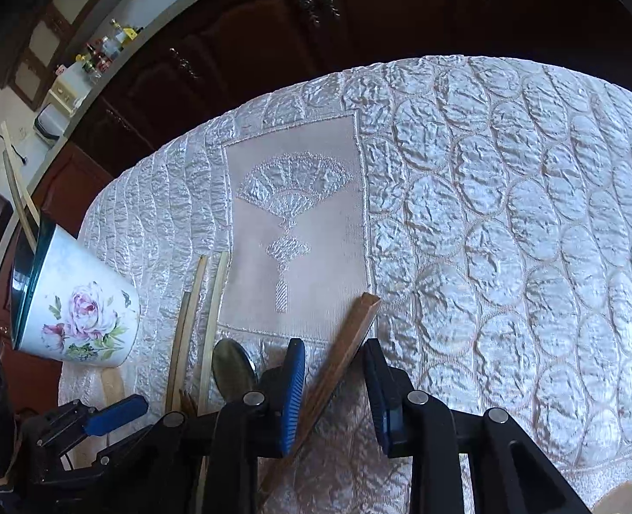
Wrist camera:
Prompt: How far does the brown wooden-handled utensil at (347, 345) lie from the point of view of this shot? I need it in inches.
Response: 4.8 in, roughly.

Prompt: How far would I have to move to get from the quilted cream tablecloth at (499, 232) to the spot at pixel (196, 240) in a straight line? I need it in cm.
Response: Estimated: 20.5 cm.

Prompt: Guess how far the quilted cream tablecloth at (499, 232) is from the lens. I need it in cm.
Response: That's 11.0 cm.

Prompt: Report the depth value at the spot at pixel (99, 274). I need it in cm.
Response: 17.7 cm from the camera.

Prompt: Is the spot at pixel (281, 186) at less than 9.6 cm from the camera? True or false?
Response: False

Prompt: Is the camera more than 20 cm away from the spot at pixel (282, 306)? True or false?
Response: False

